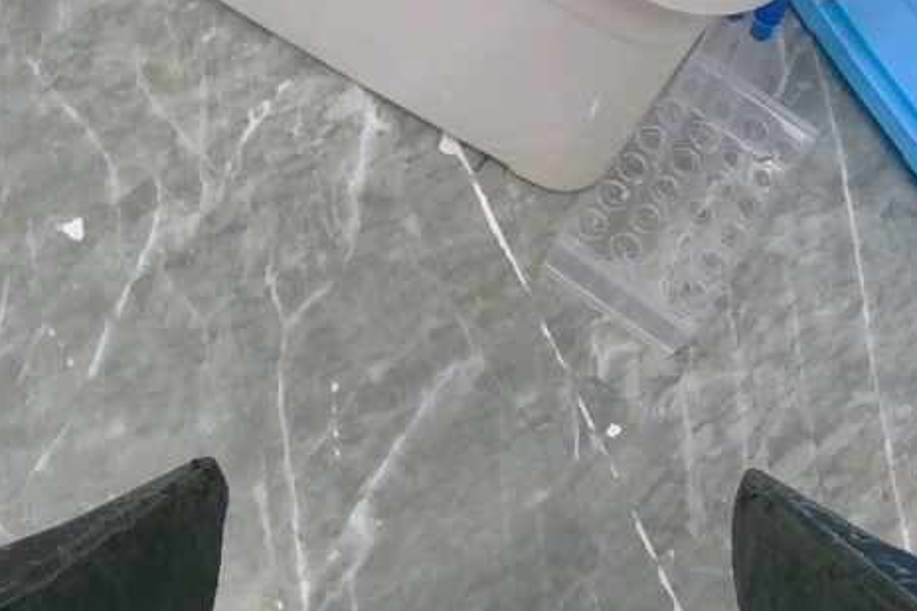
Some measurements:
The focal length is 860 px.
Query: My fingers vs the white bin at (512, 10): how far apart, left to right?
Result: right: 0.4cm
Query: How far forward along the gripper's pointing direction does the white bin at (512, 10) sit relative to the gripper's fingertips?
A. 6.7cm
B. 22.0cm
C. 3.7cm
D. 12.1cm
Result: B
